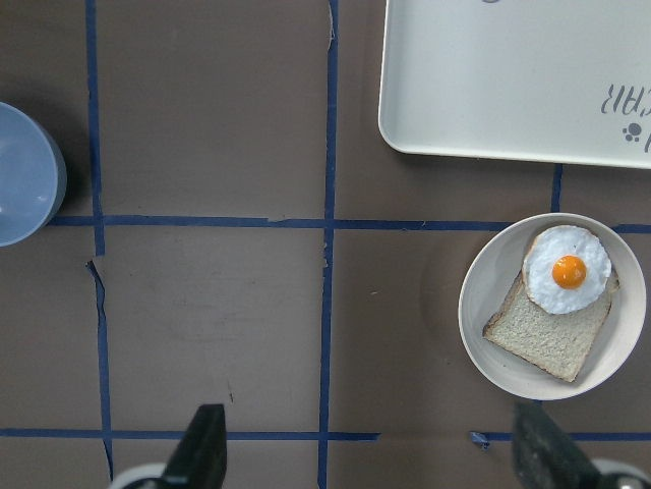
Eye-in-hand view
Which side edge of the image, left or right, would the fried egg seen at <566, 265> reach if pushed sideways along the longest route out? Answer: left
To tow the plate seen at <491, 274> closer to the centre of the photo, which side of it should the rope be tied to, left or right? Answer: left
